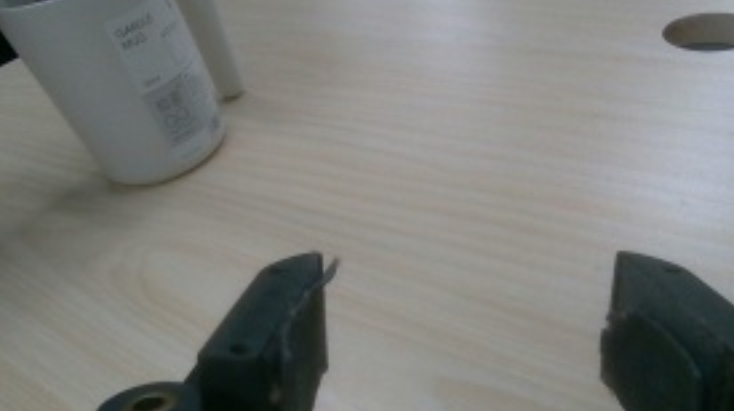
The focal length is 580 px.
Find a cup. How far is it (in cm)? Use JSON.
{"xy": [102, 44], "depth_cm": 25.3}
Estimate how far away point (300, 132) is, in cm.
32.0
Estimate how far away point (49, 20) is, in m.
0.241
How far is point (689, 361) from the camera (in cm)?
7.4
